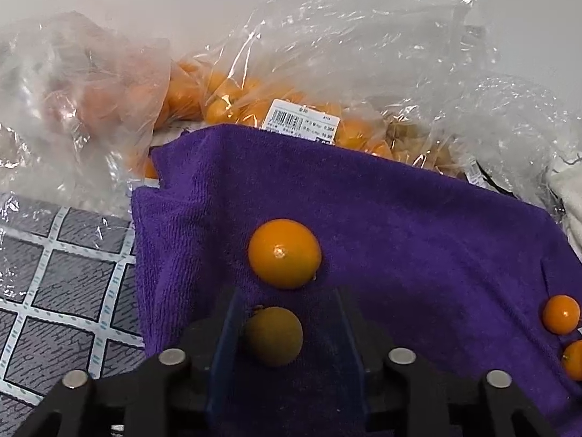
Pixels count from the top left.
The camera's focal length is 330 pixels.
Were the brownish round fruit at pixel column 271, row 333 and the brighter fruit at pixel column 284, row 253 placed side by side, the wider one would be the brighter fruit.
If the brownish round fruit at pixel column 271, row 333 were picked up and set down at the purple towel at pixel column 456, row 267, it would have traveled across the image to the right.
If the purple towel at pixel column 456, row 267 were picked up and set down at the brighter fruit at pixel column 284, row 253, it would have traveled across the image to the left.
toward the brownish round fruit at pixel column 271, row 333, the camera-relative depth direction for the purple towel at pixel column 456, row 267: closer
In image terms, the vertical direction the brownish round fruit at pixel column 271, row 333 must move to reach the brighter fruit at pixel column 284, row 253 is up.
